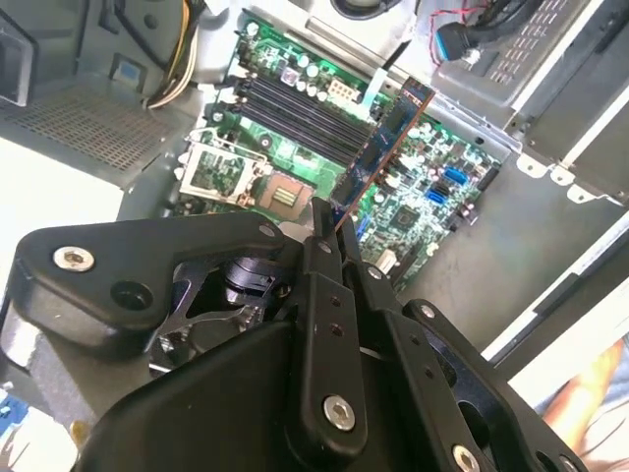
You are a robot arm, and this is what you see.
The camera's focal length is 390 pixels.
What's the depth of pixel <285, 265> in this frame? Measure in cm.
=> About 11.5 cm.
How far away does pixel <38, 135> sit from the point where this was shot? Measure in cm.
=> About 20.2 cm.
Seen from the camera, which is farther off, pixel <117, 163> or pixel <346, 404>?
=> Pixel <117, 163>.
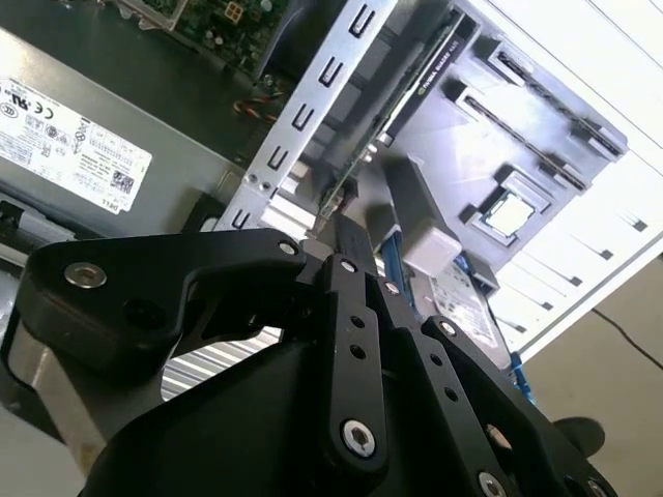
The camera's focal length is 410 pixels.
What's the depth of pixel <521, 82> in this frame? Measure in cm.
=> About 30.3 cm.
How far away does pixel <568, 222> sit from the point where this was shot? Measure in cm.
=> About 39.5 cm.
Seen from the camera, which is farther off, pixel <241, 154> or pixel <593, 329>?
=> Pixel <593, 329>.
